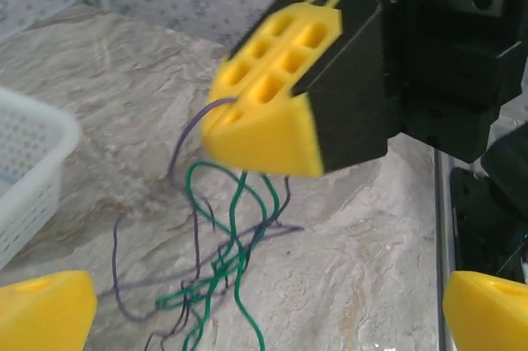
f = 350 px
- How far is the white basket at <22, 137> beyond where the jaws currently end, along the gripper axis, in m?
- Estimated 0.240 m.
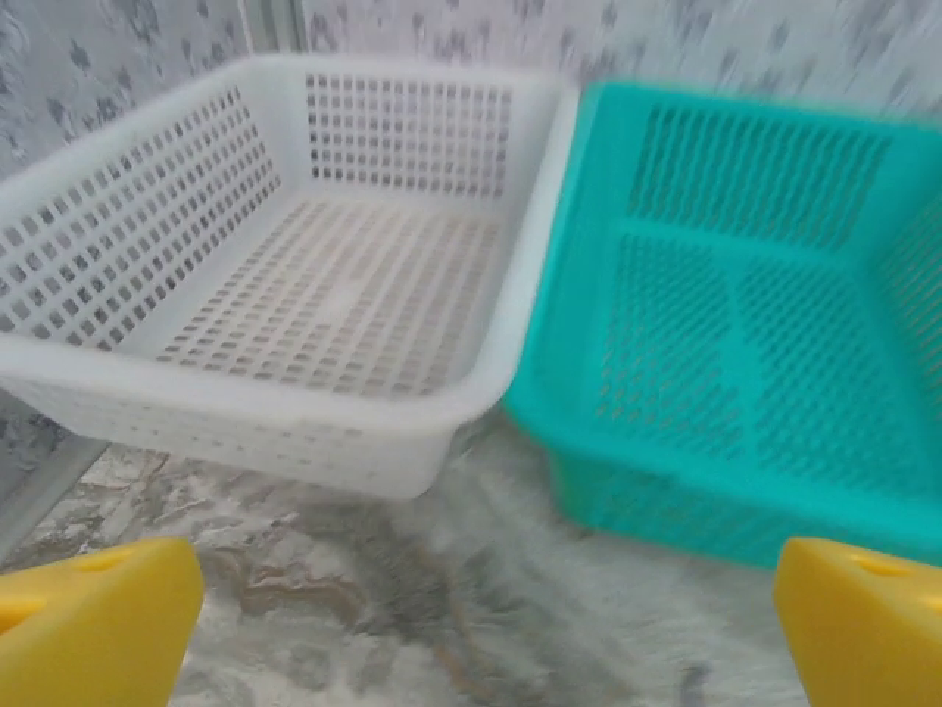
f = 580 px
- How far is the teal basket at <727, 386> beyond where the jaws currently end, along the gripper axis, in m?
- Estimated 0.234 m.
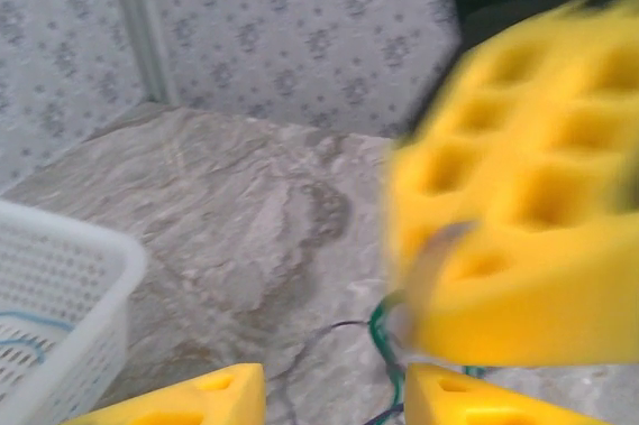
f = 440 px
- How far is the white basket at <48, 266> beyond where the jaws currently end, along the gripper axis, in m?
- Estimated 0.220 m.
